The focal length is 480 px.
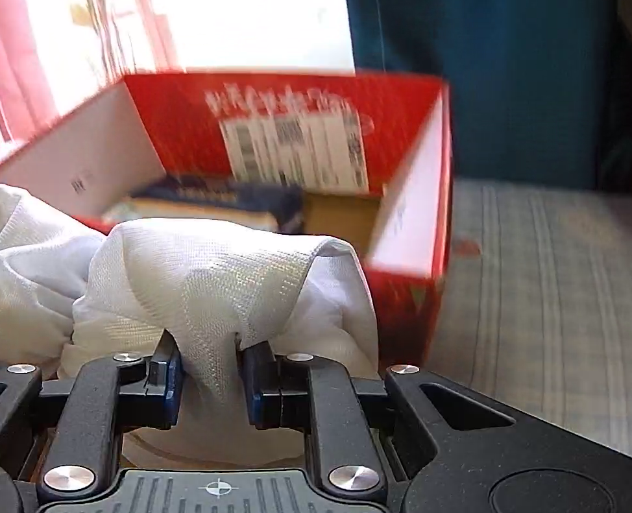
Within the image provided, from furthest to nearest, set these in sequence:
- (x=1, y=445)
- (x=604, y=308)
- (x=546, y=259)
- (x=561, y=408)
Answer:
(x=546, y=259) > (x=604, y=308) > (x=561, y=408) > (x=1, y=445)

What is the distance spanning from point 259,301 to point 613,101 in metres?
0.463

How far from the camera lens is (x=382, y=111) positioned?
379 millimetres

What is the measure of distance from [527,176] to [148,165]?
1.308ft

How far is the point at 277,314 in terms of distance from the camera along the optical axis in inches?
4.21

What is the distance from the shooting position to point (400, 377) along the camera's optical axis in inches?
3.49

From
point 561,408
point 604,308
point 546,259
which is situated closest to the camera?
point 561,408

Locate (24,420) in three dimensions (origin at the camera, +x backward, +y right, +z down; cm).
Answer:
(-6.7, -4.7, 2.9)

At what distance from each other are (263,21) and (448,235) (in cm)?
192.3

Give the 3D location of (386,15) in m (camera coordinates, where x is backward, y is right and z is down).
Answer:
(-0.430, 0.078, -0.231)

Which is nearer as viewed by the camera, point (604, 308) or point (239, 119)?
point (604, 308)

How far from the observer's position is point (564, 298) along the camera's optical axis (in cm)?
35.1

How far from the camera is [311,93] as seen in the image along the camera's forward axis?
1.265 ft

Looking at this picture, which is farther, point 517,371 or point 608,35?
point 608,35

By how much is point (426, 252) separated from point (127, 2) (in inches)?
35.08

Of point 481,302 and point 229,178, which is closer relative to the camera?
point 481,302

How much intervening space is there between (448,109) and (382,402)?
276 mm

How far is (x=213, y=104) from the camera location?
16.31 inches

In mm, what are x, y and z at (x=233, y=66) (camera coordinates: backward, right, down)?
(-1985, -341, -830)

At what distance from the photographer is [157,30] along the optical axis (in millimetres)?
934

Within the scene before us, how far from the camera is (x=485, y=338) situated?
0.328 m

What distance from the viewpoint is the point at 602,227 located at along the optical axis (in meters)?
0.416

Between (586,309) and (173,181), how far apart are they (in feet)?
1.265
